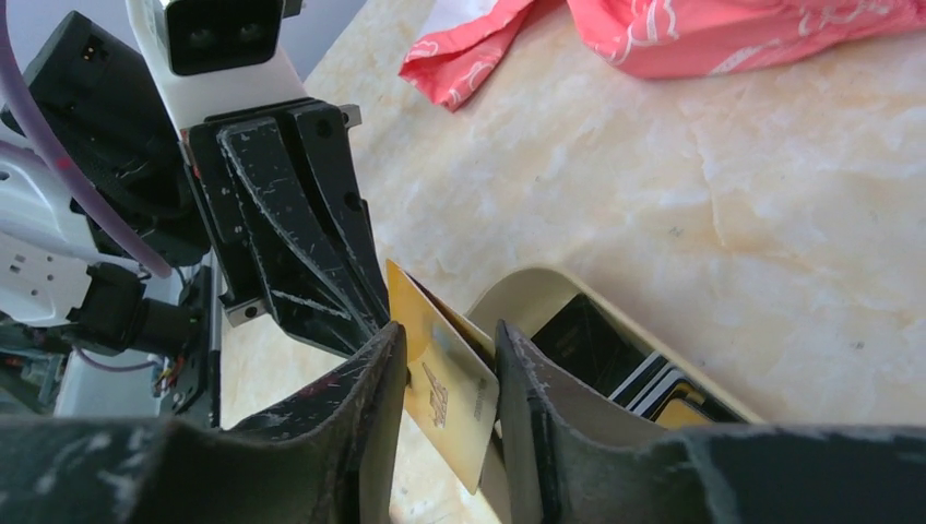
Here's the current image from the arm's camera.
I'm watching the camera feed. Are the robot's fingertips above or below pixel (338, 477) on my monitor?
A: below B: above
B: above
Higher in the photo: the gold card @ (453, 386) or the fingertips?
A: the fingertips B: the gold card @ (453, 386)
A: the fingertips
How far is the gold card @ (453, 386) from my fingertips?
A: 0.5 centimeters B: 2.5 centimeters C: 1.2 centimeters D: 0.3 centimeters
B: 2.5 centimeters
